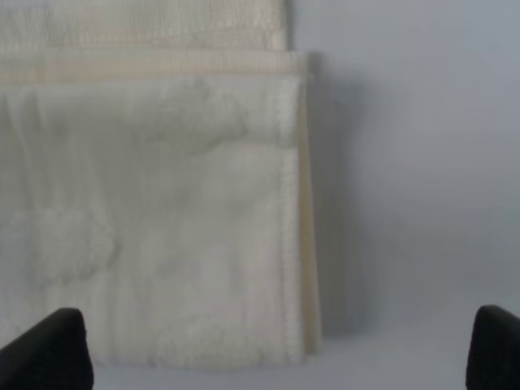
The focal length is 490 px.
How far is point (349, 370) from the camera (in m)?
0.214
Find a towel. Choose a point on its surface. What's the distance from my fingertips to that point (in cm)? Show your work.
Where the fingertips would meet: at (271, 320), depth ≈ 12.0 cm
Towel: at (156, 214), depth ≈ 19.9 cm
Ahead = object depth - fingertip depth = 19.9 - 12.0 = 7.9 cm
Right of the fingertips ≈ -4.5 cm
Down from the fingertips ≈ -2.3 cm
Distance = sqrt(ahead^2 + right^2 + down^2) = sqrt(7.9^2 + (-4.5)^2 + (-2.3)^2) = 9.4 cm
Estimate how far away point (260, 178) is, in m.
0.190
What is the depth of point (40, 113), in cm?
19.1
